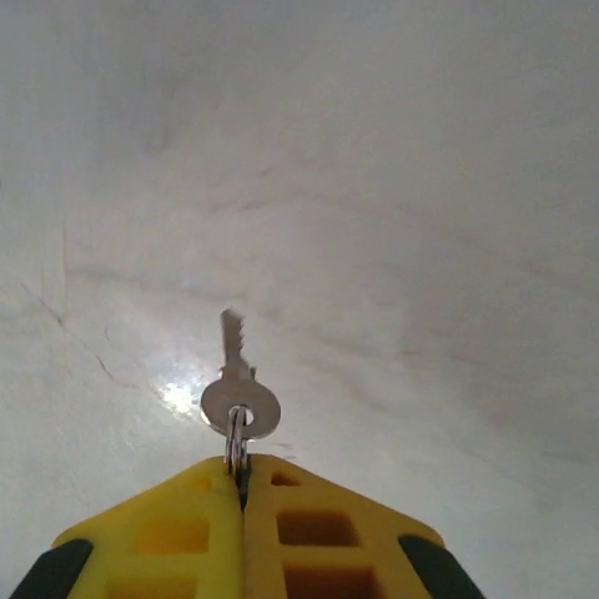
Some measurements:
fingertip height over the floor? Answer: The tips are 5.7 centimetres up.
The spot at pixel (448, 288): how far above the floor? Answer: Its height is 0.0 centimetres.
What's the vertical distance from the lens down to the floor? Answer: It's 13.9 centimetres up.
